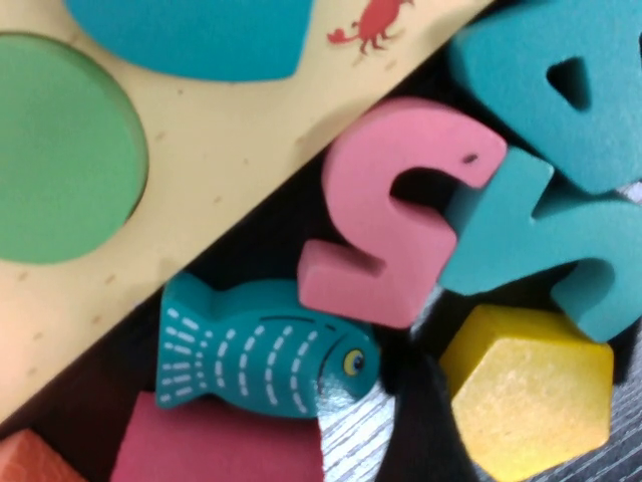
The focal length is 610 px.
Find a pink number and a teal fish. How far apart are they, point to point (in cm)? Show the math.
Pink number: at (396, 215), depth ≈ 9.9 cm
Teal fish: at (266, 355), depth ≈ 10.6 cm
Difference across the image ≈ 3.3 cm
Depth difference = 10.6 − 9.9 = 0.7 cm
Distance = √(difference across the image² + depth difference²) = √(3.3² + 0.7²) = 3.4 cm
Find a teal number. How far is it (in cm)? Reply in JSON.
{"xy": [561, 150], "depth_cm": 9.7}
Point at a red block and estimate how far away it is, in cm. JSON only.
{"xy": [211, 448], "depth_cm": 11.0}
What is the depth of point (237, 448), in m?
0.112
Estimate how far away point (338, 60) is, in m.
0.093
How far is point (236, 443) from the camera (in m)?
0.113
